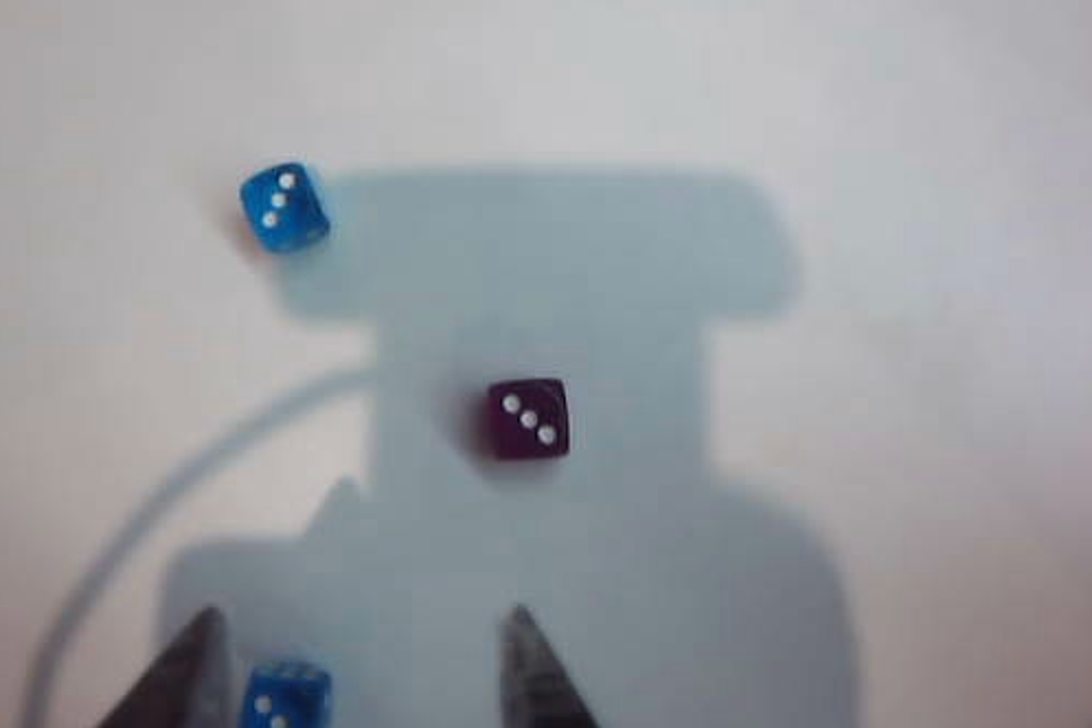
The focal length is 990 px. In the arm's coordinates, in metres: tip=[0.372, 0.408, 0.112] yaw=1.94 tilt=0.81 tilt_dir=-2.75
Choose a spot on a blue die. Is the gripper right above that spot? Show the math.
Blue die: at (283, 707)
Going straight down, the gripper lands at: (420, 558)
Offset right in the image: about -0.018 m
Offset up in the image: about -0.020 m
Image right, in the arm's axes = (cos(yaw), sin(yaw)) = (cos(1.94), sin(1.94)) = (-0.361, 0.933)
Image up, in the arm's axes = (-sin(yaw), cos(yaw)) = (-0.933, -0.361)
Move = offset right * image right + offset up * image up = -0.018 * (-0.361, 0.933) + (-0.020) * (-0.933, -0.361) = (0.025, -0.010) m
Goal = tip + move = (0.372, 0.408) + (0.025, -0.010) = (0.397, 0.398) m
Distance to move = sqrt(0.025^2 + (-0.010)^2) = 0.027 m
Lined up (within 0.02 m)? 0.027 >= 0.02, so no
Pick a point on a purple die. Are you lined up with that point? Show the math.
Purple die: at (529, 422)
Going straight down, the gripper lands at: (420, 558)
Offset right in the image: about 0.017 m
Offset up in the image: about 0.021 m
Image right, in the arm's axes = (cos(yaw), sin(yaw)) = (cos(1.94), sin(1.94)) = (-0.361, 0.933)
Image up, in the arm's axes = (-sin(yaw), cos(yaw)) = (-0.933, -0.361)
Move = offset right * image right + offset up * image up = 0.017 * (-0.361, 0.933) + 0.021 * (-0.933, -0.361) = (-0.026, 0.008) m
Goal = tip + move = (0.372, 0.408) + (-0.026, 0.008) = (0.346, 0.416) m
Distance to move = sqrt((-0.026)^2 + 0.008^2) = 0.027 m
Lined up (within 0.02 m)? 0.027 >= 0.02, so no
